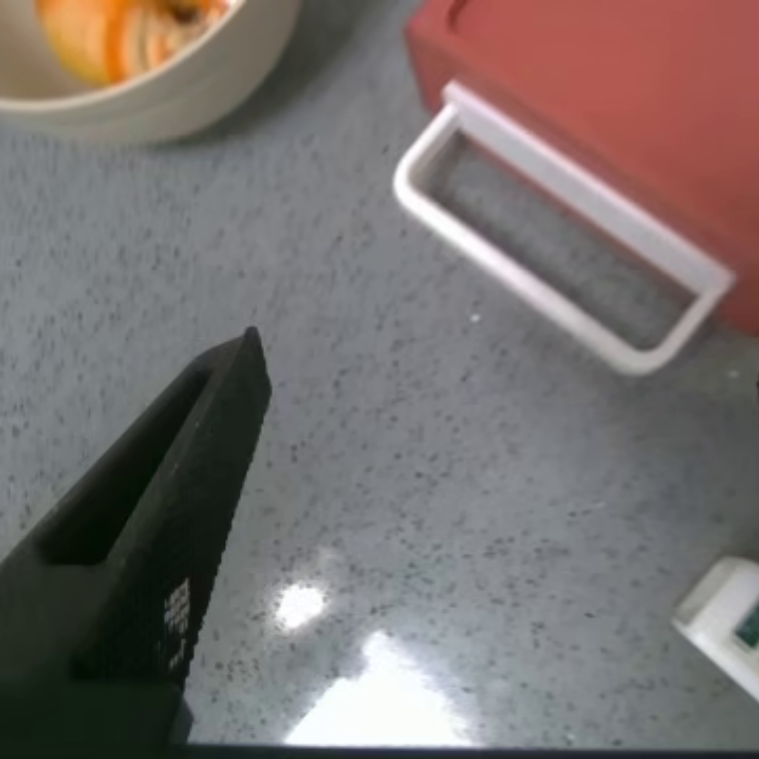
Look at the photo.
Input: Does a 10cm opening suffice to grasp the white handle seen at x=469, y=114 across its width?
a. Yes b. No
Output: a
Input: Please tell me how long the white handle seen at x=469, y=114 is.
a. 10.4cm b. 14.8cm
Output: b
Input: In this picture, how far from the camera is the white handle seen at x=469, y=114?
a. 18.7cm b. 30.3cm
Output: b
